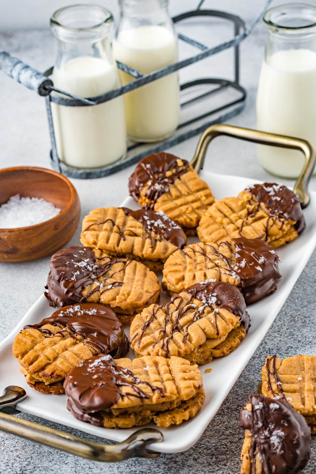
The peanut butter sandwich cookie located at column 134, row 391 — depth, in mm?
466 mm.
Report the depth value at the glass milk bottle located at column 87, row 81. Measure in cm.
68.5 cm.
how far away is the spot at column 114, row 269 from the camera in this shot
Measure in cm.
56.4 cm.
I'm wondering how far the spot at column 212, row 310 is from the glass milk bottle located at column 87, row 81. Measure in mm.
248 mm.
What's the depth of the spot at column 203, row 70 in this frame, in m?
0.934 m.
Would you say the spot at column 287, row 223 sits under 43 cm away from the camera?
No.
